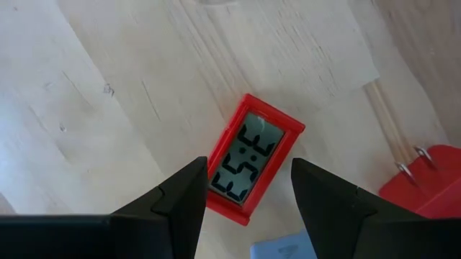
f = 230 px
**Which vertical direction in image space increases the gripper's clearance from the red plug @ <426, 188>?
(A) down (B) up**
(B)

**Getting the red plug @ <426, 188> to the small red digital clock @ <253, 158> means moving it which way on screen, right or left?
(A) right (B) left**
(B)

